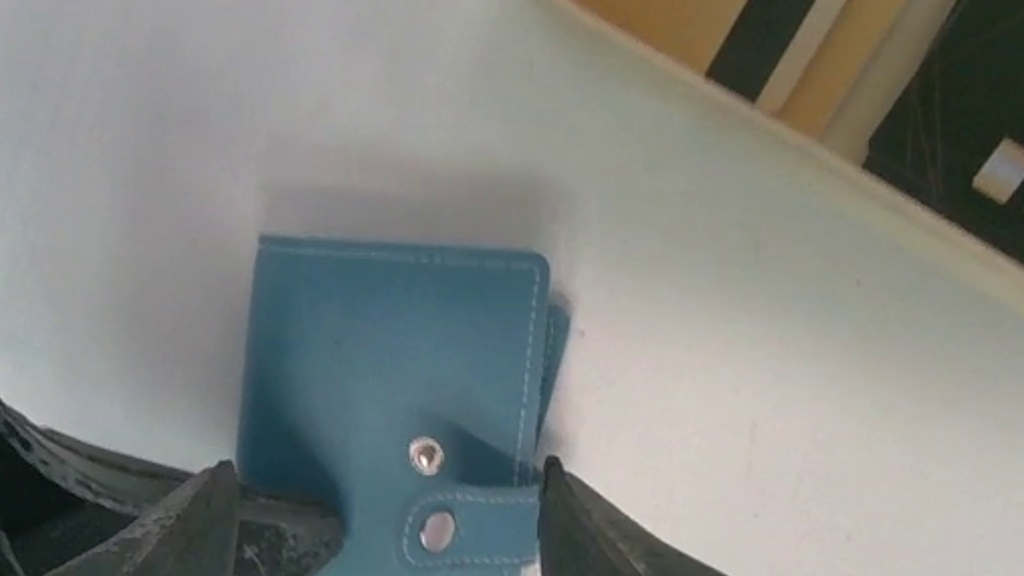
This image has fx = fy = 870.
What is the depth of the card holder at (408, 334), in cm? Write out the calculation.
True span ~ 7.5 cm
Edges: (238, 436), (534, 465)
Apparent span = sqrt((534 - 238)**2 + (465 - 436)**2) = 297 px
Distance from the camera = focal length * true span / apparent span = 870 * 7.5 / 297 = 22.0 cm
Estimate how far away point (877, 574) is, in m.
0.219
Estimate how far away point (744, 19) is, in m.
0.191
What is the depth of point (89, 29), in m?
0.224
